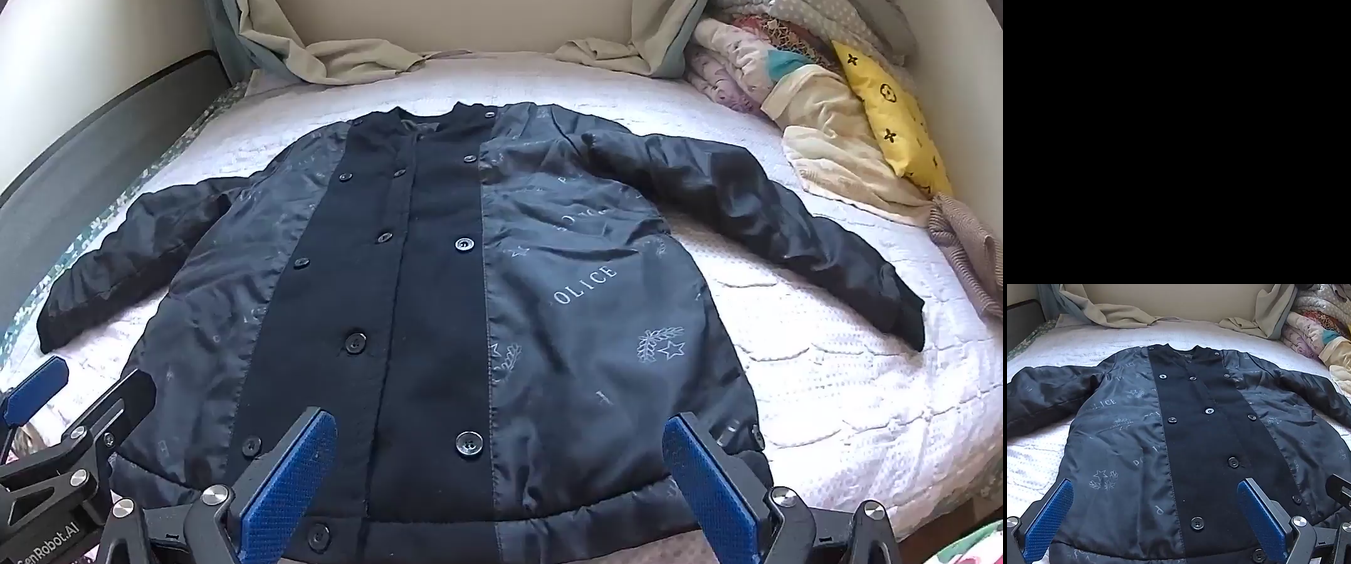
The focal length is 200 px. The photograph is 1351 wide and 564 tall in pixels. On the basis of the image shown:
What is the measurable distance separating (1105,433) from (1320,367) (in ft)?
2.841

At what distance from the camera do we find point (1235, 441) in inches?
11.03

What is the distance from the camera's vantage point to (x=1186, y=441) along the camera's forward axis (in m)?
0.273

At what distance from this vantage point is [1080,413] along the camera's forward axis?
0.285 metres

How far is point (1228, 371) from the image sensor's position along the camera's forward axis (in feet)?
1.511

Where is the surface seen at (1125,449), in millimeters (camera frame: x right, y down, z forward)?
(-67, 32, 242)

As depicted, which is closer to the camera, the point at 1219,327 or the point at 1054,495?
the point at 1054,495

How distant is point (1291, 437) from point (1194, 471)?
0.574 ft

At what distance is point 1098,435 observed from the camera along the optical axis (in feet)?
0.816

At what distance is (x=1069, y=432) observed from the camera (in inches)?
10.05

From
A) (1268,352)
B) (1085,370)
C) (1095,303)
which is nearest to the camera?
(1085,370)

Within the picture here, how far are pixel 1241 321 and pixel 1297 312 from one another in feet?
1.096

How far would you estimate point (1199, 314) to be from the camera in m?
1.006

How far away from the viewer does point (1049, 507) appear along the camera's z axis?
74 mm

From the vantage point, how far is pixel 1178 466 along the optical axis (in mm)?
238

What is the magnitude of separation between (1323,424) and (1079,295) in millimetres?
1128

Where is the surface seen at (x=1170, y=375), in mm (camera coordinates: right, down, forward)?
(-19, -111, 442)

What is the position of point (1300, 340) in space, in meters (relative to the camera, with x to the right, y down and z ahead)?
(0.595, -0.393, 0.768)

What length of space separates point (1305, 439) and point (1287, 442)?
0.034m

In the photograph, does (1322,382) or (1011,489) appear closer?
(1011,489)

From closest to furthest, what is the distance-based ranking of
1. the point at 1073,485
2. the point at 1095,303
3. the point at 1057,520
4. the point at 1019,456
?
the point at 1057,520, the point at 1073,485, the point at 1019,456, the point at 1095,303

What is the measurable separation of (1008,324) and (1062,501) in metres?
1.044

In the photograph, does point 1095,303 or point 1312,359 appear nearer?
point 1312,359
